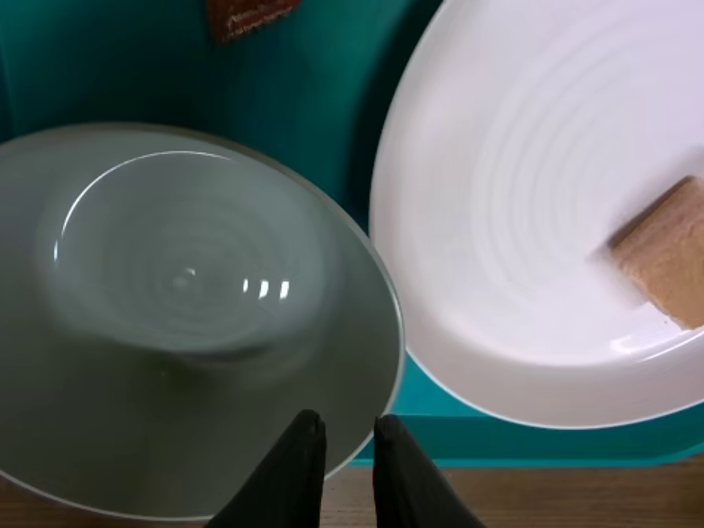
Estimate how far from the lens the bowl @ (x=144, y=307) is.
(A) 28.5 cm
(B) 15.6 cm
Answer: (B)
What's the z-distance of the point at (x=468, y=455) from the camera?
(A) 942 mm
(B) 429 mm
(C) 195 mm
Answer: (C)
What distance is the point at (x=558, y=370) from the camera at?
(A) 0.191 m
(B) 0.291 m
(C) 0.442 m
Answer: (A)
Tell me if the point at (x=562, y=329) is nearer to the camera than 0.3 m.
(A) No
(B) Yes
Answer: (B)
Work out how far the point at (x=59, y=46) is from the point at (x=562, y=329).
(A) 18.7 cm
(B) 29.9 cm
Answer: (A)
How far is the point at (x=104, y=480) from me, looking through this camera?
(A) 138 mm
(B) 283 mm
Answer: (A)
